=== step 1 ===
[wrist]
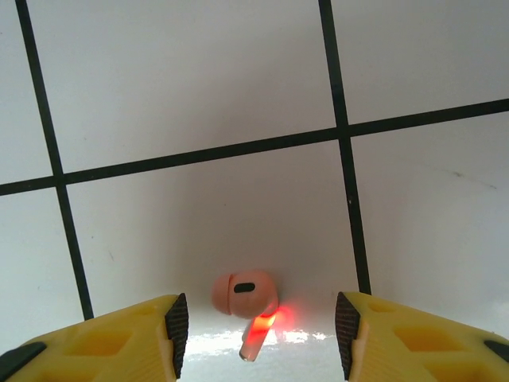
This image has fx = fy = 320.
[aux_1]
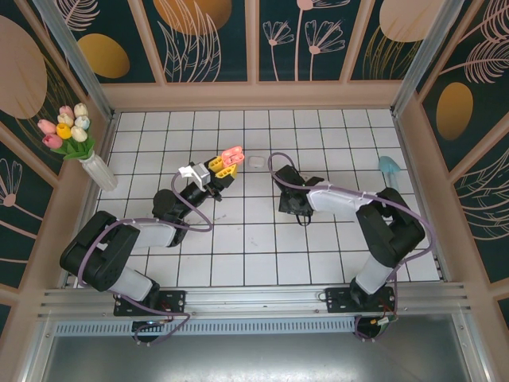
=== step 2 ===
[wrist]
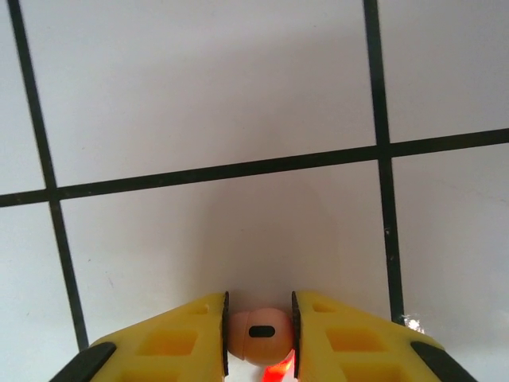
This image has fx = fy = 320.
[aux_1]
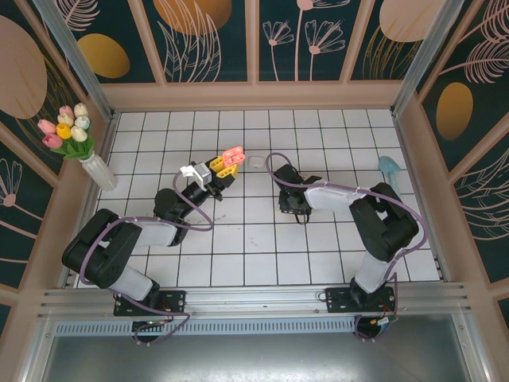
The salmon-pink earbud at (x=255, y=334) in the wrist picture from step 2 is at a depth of eight centimetres.
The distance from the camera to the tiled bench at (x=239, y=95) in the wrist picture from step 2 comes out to nine centimetres.
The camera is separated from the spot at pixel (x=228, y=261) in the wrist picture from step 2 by ten centimetres.
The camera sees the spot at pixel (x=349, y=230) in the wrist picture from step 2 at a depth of nine centimetres.
